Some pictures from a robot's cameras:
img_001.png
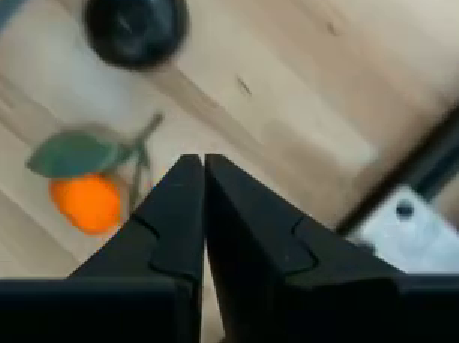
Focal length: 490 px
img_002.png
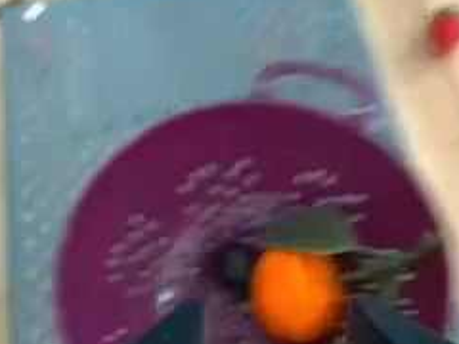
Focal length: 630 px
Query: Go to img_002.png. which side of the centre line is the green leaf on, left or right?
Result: right
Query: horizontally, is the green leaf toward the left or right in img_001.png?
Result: left
